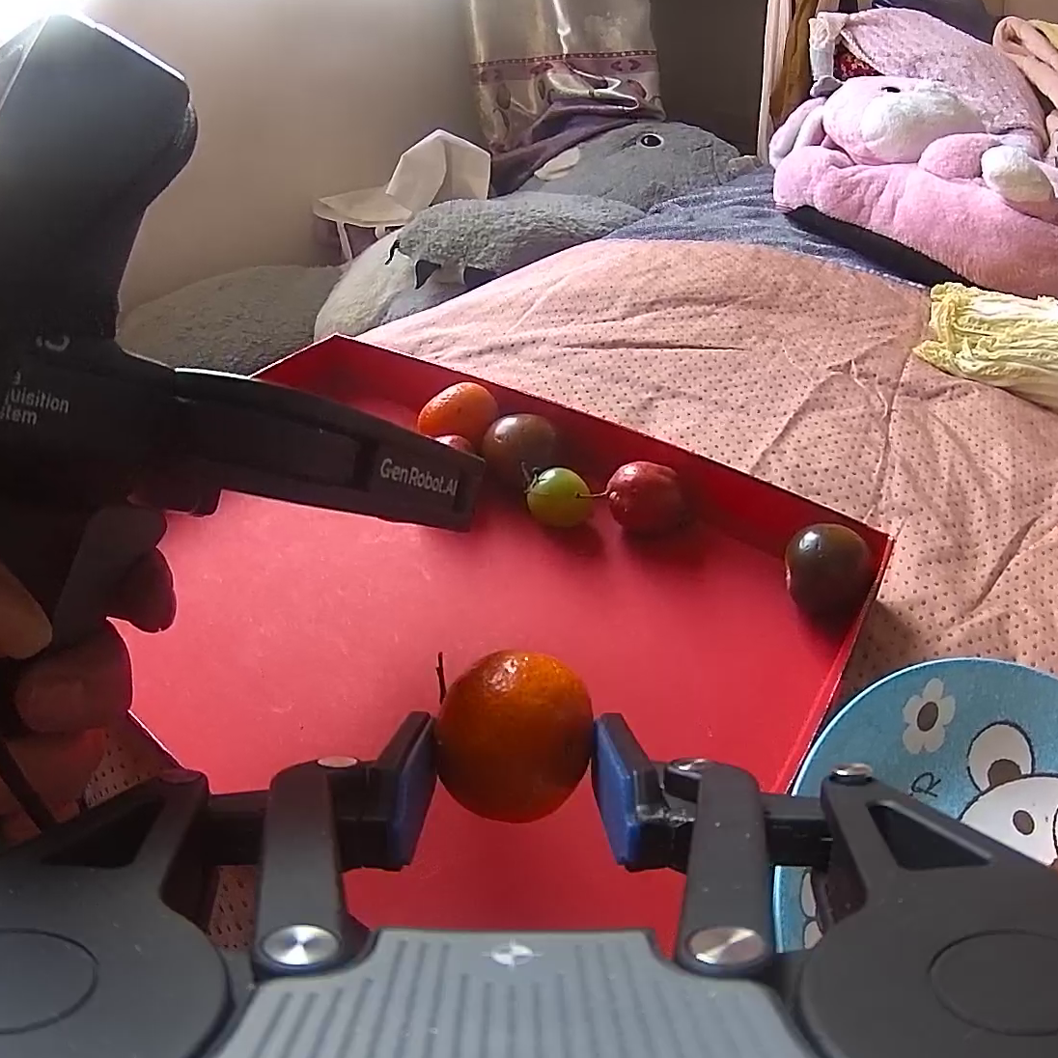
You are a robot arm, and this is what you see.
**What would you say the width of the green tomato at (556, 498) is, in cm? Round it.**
3

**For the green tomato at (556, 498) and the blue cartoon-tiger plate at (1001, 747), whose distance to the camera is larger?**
green tomato

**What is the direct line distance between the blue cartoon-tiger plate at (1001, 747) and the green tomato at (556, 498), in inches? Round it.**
8

